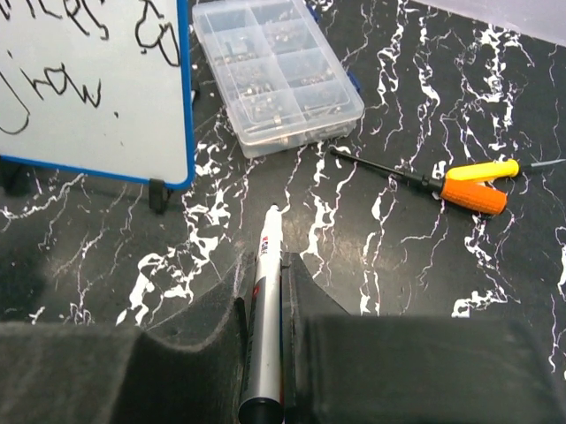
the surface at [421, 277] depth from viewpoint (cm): 36.2
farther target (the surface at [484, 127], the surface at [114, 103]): surface at [484, 127]
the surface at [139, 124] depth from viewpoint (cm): 31.7
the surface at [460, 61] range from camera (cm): 50.6
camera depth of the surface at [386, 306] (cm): 34.8
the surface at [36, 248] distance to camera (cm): 34.5
